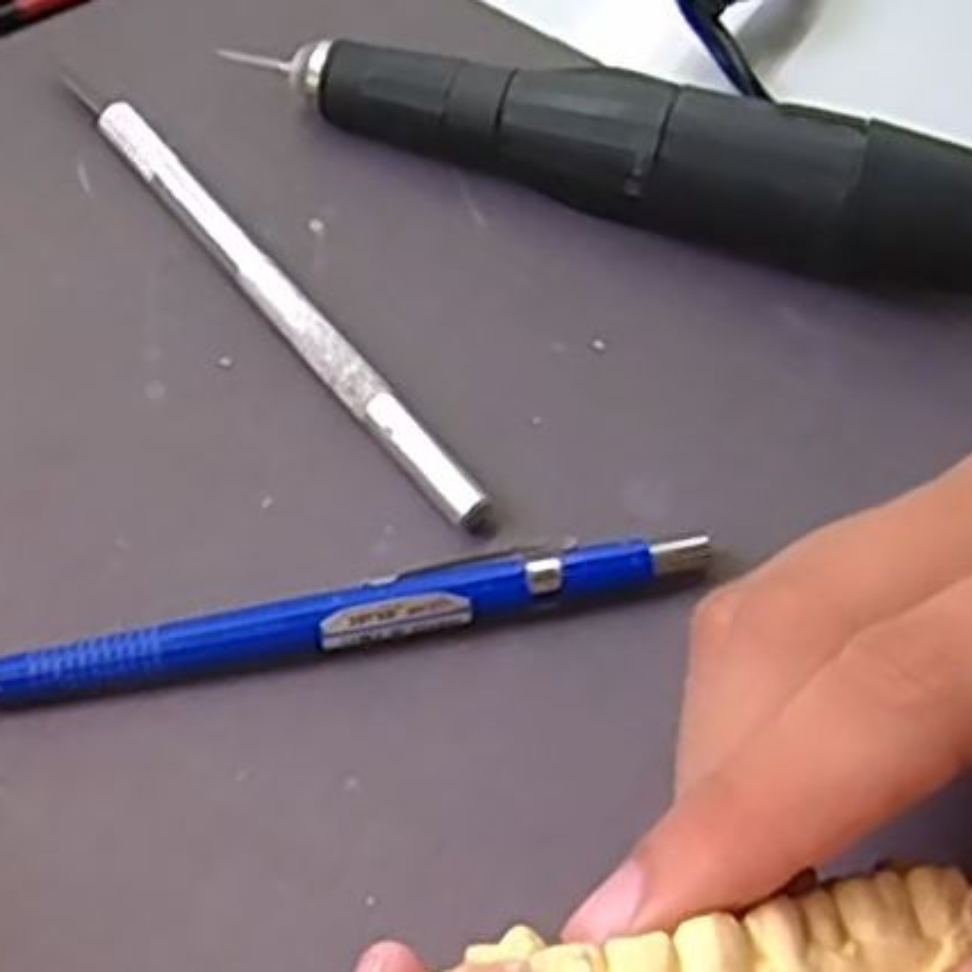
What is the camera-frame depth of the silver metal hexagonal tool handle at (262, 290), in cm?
26.5
